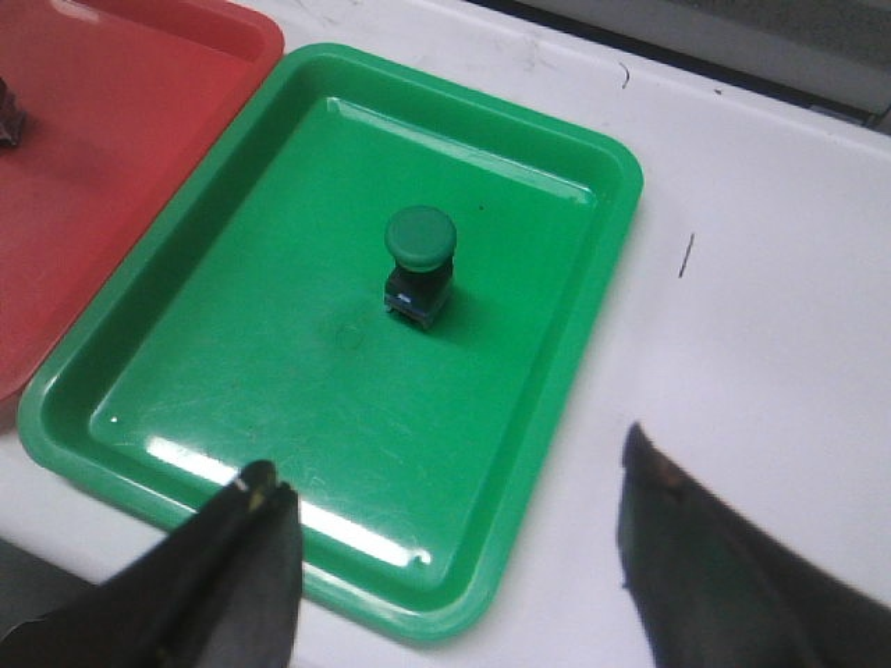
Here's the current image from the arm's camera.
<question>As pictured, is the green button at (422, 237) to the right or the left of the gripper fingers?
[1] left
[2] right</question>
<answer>[1] left</answer>
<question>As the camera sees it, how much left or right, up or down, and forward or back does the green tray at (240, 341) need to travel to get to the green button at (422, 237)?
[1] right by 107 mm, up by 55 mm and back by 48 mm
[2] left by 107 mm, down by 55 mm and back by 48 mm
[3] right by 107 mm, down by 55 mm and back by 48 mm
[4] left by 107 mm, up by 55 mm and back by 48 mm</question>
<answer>[1] right by 107 mm, up by 55 mm and back by 48 mm</answer>
